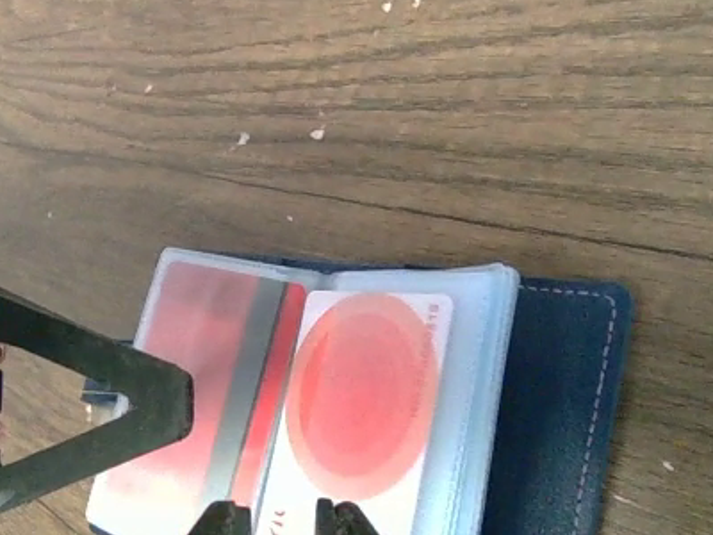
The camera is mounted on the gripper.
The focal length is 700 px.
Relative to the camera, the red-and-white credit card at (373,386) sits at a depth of 6.9 inches.
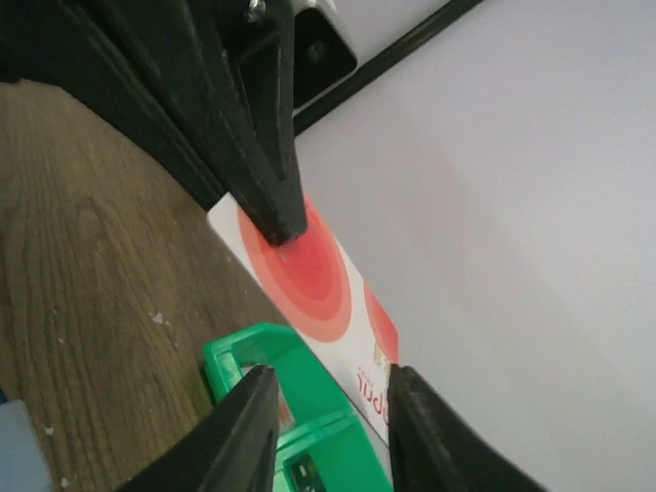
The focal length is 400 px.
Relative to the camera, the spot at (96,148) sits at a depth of 19.6 inches.
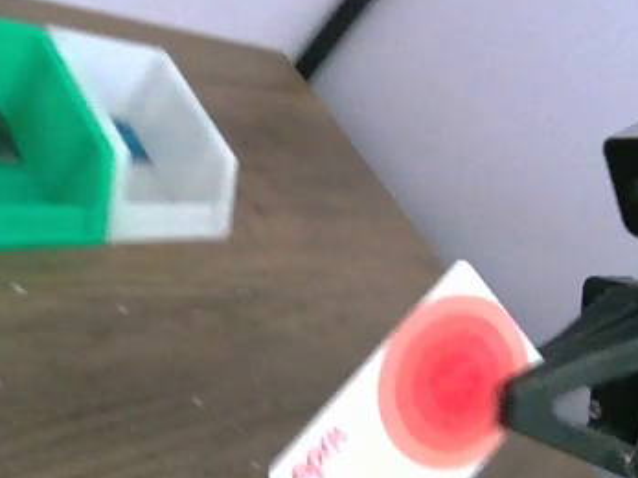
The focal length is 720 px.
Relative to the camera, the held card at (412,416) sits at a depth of 8.5 inches.
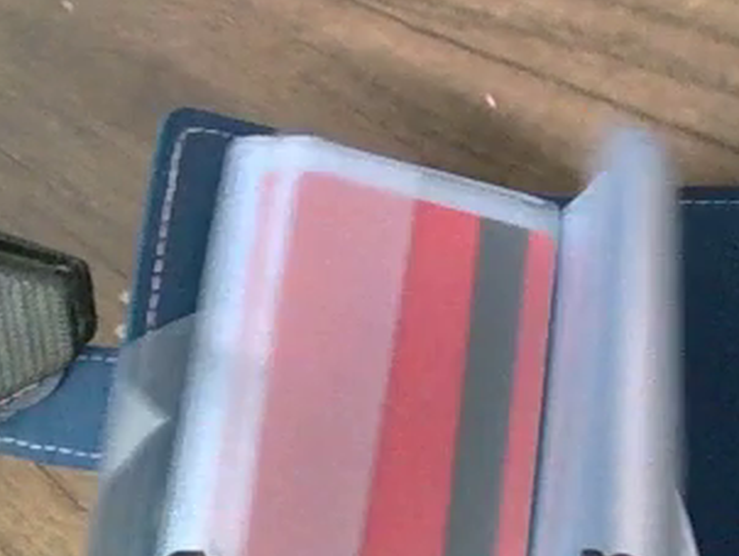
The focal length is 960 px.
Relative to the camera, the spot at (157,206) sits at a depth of 6.2 inches.
